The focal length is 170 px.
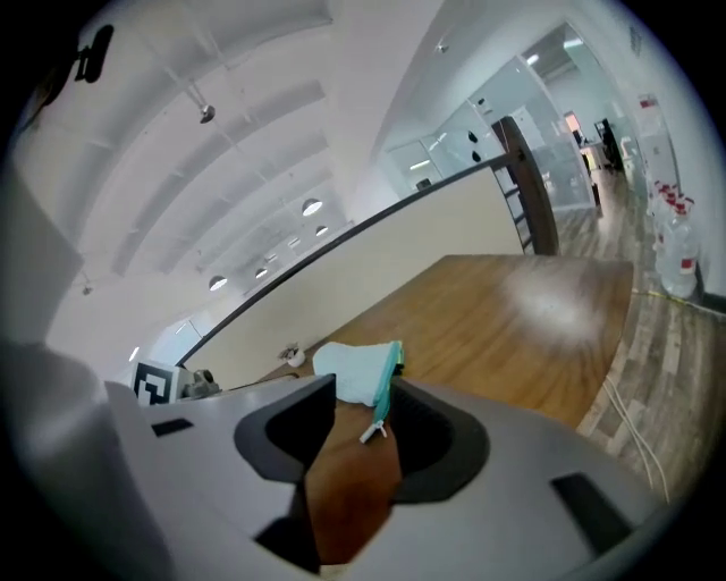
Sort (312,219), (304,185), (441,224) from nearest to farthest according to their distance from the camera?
(441,224) < (304,185) < (312,219)

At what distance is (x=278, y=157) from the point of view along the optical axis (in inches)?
108.50

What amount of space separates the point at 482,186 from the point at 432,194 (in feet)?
1.024

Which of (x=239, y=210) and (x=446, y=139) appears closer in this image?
(x=446, y=139)

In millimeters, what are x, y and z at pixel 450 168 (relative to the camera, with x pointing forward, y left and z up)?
(3134, -1927, 2757)

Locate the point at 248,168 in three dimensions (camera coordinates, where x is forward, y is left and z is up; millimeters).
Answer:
(2535, 2265, 2390)

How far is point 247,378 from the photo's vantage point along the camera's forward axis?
1.956 ft

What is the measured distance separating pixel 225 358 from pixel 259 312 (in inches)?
10.83

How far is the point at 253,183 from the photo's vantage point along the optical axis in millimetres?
2939

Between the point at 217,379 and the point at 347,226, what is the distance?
17.155ft

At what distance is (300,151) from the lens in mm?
2963

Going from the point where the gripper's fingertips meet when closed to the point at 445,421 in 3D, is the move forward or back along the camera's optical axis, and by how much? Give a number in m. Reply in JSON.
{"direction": "back", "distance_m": 0.054}

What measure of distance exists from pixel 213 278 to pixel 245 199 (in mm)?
1998

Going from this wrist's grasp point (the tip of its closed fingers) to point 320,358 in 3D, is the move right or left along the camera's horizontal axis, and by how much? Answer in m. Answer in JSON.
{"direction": "left", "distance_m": 0.091}

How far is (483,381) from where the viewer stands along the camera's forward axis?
17.9 cm

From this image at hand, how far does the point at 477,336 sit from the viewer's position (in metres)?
0.248

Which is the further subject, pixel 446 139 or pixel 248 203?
pixel 248 203

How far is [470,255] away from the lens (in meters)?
0.526

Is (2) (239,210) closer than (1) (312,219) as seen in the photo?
Yes

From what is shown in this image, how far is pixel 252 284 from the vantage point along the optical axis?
4761 millimetres

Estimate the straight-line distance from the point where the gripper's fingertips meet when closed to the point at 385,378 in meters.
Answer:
0.181

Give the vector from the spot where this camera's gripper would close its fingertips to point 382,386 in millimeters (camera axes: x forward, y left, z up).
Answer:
(142, -35, -97)

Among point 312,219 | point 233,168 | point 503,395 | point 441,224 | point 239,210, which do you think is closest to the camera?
point 503,395

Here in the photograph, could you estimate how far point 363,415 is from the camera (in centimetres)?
23.8

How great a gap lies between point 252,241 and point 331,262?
193.94 inches

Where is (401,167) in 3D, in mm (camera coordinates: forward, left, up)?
(3049, -739, 2552)

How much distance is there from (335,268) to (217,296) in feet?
19.401
